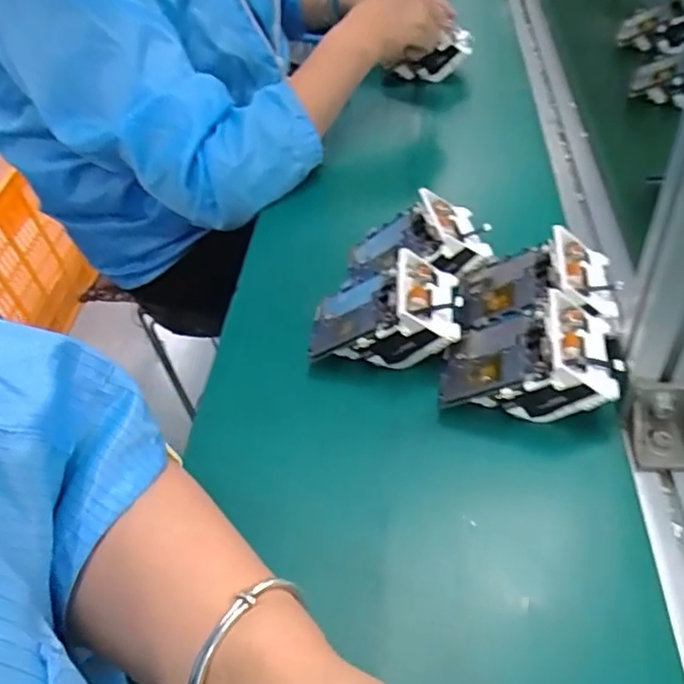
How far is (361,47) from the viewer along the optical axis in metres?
0.696

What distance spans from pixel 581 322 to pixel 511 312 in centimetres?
4.9

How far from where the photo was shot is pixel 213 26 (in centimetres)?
73.0

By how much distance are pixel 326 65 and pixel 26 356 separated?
0.596 m

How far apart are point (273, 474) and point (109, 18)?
46.3cm

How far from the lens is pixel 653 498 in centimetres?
36.3

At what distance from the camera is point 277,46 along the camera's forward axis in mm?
852

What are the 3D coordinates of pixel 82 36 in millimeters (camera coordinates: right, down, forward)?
(-242, -287, 611)

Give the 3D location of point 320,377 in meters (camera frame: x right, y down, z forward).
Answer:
(-0.015, 0.029, 0.480)

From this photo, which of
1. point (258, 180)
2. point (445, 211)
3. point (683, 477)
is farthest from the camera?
point (258, 180)

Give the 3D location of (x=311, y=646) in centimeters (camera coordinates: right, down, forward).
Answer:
(-1.1, 11.7, 22.7)

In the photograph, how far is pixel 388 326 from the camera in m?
0.430

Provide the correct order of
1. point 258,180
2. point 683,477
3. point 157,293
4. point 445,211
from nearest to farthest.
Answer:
point 683,477 → point 445,211 → point 258,180 → point 157,293

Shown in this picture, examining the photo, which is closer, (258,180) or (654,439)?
(654,439)

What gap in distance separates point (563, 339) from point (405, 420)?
0.123m

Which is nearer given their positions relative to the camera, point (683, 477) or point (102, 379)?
point (102, 379)

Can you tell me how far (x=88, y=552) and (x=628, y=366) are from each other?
0.326m

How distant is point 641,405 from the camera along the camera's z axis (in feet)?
1.214

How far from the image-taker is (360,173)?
77.5 cm

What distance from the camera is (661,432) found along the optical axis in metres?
0.369

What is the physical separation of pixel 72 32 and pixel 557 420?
56.6cm

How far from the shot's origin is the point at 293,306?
64.3 centimetres

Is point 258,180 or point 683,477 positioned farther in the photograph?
point 258,180
